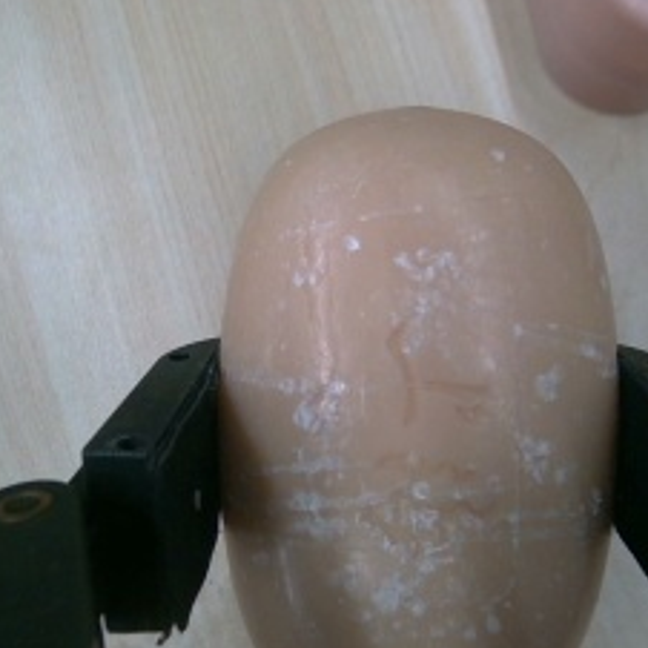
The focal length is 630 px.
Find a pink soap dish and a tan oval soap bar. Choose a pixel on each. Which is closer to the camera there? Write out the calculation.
Pink soap dish: pixel (643, 50), depth ≈ 12.6 cm
Tan oval soap bar: pixel (420, 394), depth ≈ 7.2 cm
Depths: 7.2 < 12.6
Answer: tan oval soap bar
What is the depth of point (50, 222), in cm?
14.9
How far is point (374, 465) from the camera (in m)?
0.071
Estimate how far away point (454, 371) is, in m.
0.072
